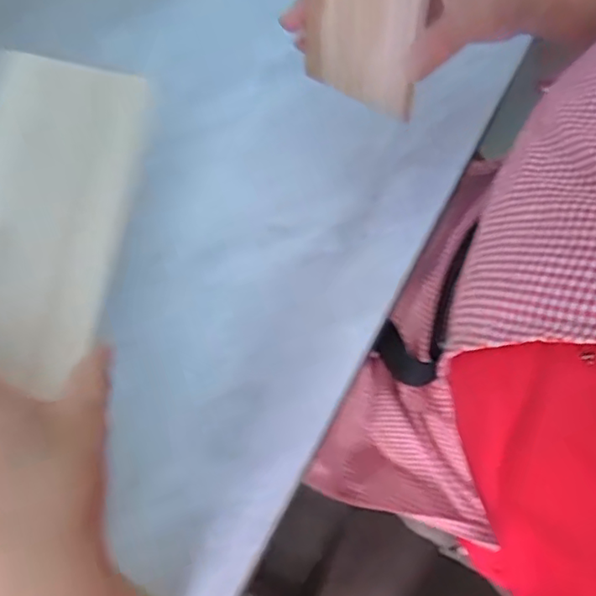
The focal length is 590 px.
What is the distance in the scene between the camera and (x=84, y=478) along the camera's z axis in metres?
0.261

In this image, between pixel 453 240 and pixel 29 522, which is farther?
pixel 453 240

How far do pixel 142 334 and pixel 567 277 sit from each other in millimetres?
317

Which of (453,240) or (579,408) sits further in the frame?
(453,240)

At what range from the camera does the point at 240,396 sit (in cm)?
46.4

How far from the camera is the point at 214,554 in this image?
443 mm

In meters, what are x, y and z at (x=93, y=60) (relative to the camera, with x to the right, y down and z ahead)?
(-0.181, -0.213, 0.537)

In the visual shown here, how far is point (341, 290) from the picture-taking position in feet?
1.524

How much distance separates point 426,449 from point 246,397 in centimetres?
14.0

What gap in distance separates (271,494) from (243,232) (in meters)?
0.200

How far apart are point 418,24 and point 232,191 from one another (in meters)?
0.217

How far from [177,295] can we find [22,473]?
0.797ft

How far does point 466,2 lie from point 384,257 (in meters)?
0.199

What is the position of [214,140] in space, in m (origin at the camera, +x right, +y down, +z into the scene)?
(-0.070, -0.135, 0.508)

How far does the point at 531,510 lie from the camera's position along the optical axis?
19.8cm

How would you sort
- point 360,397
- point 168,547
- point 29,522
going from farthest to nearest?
point 360,397
point 168,547
point 29,522

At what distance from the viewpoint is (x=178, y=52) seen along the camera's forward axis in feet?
1.760

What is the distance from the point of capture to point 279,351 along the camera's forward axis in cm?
46.5

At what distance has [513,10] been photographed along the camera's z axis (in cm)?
34.3

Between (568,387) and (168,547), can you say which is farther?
(168,547)

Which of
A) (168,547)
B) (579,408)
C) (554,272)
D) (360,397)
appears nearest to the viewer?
(579,408)

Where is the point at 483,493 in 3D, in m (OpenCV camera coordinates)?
(0.069, 0.072, 0.219)

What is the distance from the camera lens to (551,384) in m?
0.196
